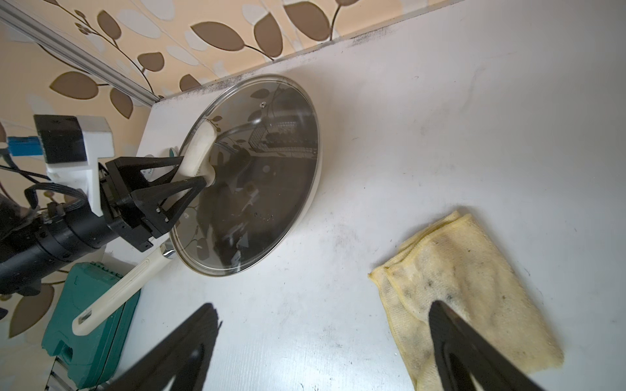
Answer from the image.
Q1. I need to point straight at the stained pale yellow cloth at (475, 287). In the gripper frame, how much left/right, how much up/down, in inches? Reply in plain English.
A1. Move 6.8 inches to the right and 4.3 inches down.

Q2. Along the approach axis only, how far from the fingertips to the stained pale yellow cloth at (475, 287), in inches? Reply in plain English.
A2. Around 4.4 inches to go.

